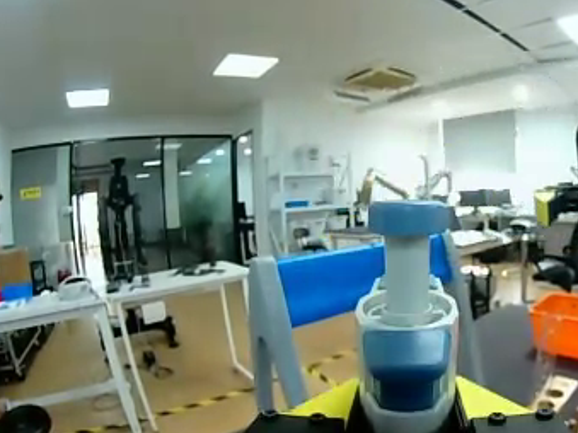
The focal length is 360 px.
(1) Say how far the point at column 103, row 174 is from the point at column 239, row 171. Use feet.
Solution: 8
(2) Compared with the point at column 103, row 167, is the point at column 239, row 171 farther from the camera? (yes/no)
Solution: Yes.
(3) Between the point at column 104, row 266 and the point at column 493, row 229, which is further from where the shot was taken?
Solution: point at column 493, row 229
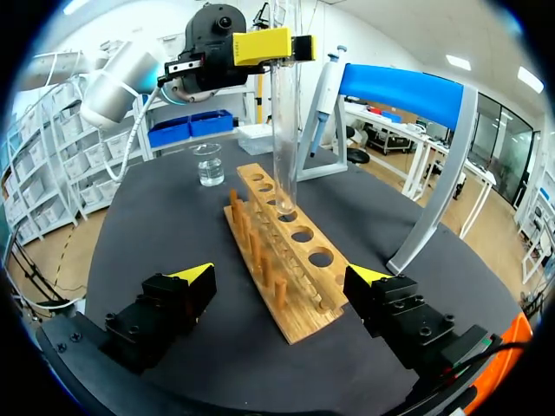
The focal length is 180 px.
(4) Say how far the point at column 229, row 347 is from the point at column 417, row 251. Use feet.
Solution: 1
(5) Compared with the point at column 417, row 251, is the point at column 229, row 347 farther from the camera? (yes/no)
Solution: No.
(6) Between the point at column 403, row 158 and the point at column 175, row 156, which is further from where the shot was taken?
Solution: point at column 403, row 158
